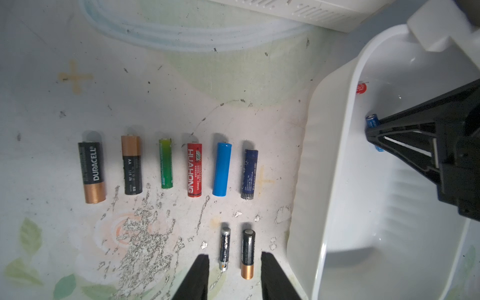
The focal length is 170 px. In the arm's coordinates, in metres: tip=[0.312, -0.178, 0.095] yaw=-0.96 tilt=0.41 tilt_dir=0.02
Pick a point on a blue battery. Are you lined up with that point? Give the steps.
Blue battery: pixel (224, 148)
Where the gripper would land: (217, 199)
Error right in the picture ≈ 0.006 m
Error up in the picture ≈ 0.051 m
Picture right, in the arm's axes = (cos(yaw), sin(yaw)) = (cos(-0.96), sin(-0.96)) = (0.574, -0.819)
Picture up, in the arm's axes = (-sin(yaw), cos(yaw)) = (0.819, 0.574)
Move = error right · picture right + error up · picture up = 0.006 · (0.574, -0.819) + 0.051 · (0.819, 0.574) = (0.045, 0.024) m
Target = tip + move = (0.312, -0.178) + (0.045, 0.024) = (0.357, -0.154) m
Length of the move = √(0.045² + 0.024²) = 0.051 m
Lined up (within 0.02 m)? 0.051 ≥ 0.02, so no
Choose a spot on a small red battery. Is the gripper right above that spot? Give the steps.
Small red battery: pixel (194, 148)
Where the gripper would land: (217, 199)
Error right in the picture ≈ -0.021 m
Error up in the picture ≈ 0.052 m
Picture right, in the arm's axes = (cos(yaw), sin(yaw)) = (cos(-0.96), sin(-0.96)) = (0.574, -0.819)
Picture up, in the arm's axes = (-sin(yaw), cos(yaw)) = (0.819, 0.574)
Move = error right · picture right + error up · picture up = -0.021 · (0.574, -0.819) + 0.052 · (0.819, 0.574) = (0.031, 0.047) m
Target = tip + move = (0.312, -0.178) + (0.031, 0.047) = (0.343, -0.131) m
Length of the move = √(0.031² + 0.047²) = 0.056 m
Lined up (within 0.02 m)? 0.056 ≥ 0.02, so no
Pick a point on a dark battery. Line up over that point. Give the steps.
Dark battery: pixel (130, 141)
Where the gripper would land: (217, 199)
Error right in the picture ≈ -0.073 m
Error up in the picture ≈ 0.058 m
Picture right, in the arm's axes = (cos(yaw), sin(yaw)) = (cos(-0.96), sin(-0.96)) = (0.574, -0.819)
Picture up, in the arm's axes = (-sin(yaw), cos(yaw)) = (0.819, 0.574)
Move = error right · picture right + error up · picture up = -0.073 · (0.574, -0.819) + 0.058 · (0.819, 0.574) = (0.006, 0.093) m
Target = tip + move = (0.312, -0.178) + (0.006, 0.093) = (0.318, -0.085) m
Length of the move = √(0.006² + 0.093²) = 0.093 m
Already lined up (within 0.02 m)? 0.093 ≥ 0.02, so no
